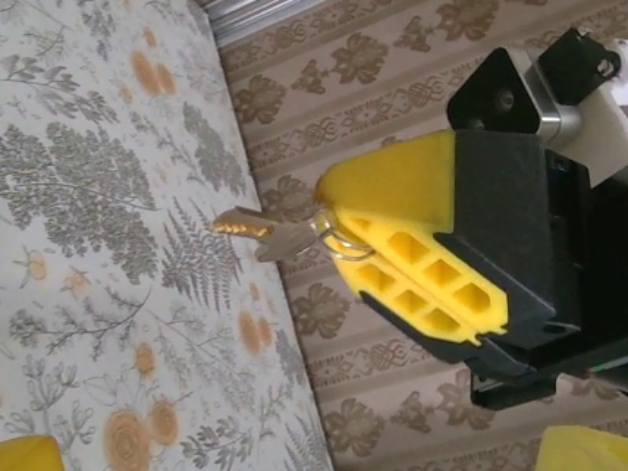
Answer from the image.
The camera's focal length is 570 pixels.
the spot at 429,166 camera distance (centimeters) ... 15.8
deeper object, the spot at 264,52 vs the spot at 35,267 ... spot at 264,52
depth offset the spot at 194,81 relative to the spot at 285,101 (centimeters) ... -15.0
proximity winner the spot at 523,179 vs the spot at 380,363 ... spot at 523,179
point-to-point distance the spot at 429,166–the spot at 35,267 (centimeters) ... 20.6
